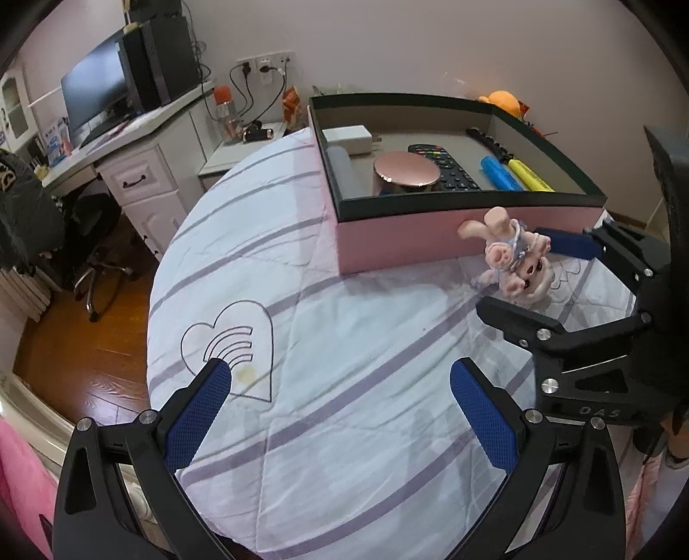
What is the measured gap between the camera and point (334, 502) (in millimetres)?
96

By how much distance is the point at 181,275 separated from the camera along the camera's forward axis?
0.182 meters

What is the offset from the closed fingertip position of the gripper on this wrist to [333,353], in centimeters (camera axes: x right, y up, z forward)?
(-0.3, -0.4, 1.4)

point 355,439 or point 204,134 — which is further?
point 204,134

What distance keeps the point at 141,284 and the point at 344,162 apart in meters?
1.349

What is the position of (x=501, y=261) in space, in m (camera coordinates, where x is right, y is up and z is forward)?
(0.091, 0.012, 0.128)

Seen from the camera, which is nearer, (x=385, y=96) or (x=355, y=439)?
(x=355, y=439)

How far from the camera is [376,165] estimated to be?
0.162 m

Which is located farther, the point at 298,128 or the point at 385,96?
the point at 298,128

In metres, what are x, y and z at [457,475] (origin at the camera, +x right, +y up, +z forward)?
(0.061, -0.098, 0.099)

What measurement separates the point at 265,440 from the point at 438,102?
405mm

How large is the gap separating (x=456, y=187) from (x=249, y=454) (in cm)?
24.4

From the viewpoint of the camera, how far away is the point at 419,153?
0.244 m

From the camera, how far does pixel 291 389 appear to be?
133mm

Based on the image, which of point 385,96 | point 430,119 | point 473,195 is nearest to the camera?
point 473,195

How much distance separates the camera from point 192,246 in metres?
0.201

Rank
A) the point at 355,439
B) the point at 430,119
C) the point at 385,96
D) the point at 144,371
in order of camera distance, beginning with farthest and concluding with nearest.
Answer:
the point at 144,371 > the point at 430,119 > the point at 385,96 > the point at 355,439

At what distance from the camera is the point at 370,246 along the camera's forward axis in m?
0.162

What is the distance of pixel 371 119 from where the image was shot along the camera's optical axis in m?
0.293

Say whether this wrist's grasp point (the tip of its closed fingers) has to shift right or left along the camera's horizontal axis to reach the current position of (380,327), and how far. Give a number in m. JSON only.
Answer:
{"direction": "right", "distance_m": 0.025}

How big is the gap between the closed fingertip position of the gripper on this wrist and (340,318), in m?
0.030

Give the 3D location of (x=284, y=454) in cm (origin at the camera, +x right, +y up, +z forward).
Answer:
(-2.7, -8.6, 11.2)

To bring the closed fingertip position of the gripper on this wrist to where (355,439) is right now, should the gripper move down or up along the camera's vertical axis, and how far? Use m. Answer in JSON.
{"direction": "down", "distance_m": 0.043}

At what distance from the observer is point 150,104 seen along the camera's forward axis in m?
0.593

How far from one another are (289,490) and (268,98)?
124.9 cm

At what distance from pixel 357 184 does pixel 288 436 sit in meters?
0.179

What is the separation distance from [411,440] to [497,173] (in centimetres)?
26.0
